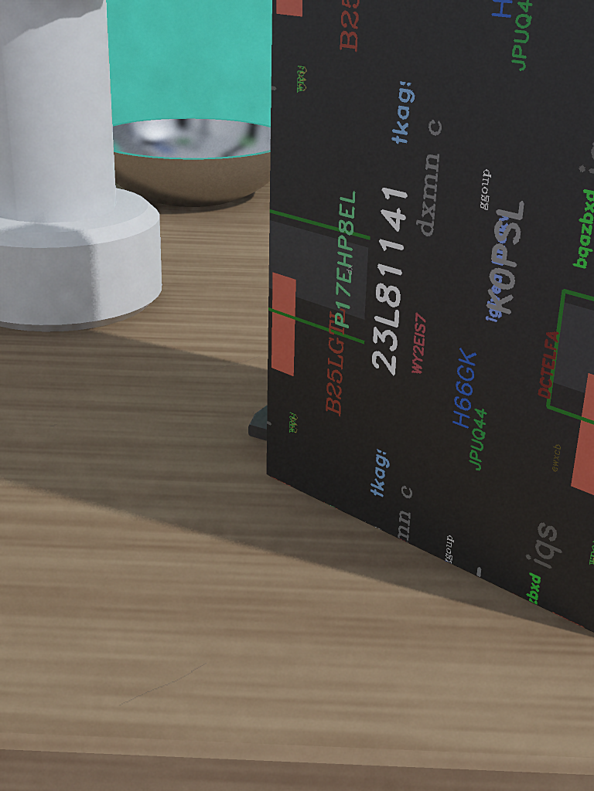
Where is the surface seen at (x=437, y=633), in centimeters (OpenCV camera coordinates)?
(2.9, 4.9, 21.6)

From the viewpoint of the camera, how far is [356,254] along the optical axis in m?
0.23

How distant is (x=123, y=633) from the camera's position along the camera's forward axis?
8.43 inches

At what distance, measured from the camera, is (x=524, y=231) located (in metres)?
0.20

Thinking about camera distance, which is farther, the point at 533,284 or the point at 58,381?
the point at 58,381

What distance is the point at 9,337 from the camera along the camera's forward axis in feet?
1.16

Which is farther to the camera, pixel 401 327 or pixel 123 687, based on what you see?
pixel 401 327

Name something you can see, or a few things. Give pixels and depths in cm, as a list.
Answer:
- bowl (192,173): 47.7 cm

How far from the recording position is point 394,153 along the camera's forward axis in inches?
8.43

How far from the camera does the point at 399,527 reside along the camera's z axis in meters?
0.25

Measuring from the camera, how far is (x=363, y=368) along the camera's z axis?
23.8 cm

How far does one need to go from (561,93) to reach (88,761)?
14.5 cm

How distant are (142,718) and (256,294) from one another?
9.03 inches

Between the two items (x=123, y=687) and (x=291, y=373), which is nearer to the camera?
(x=123, y=687)

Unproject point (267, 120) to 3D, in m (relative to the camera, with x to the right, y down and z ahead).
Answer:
(-0.027, -0.254, 0.973)

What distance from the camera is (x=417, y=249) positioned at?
218 millimetres

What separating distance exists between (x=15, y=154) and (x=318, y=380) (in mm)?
158

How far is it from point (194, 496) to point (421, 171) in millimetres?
101
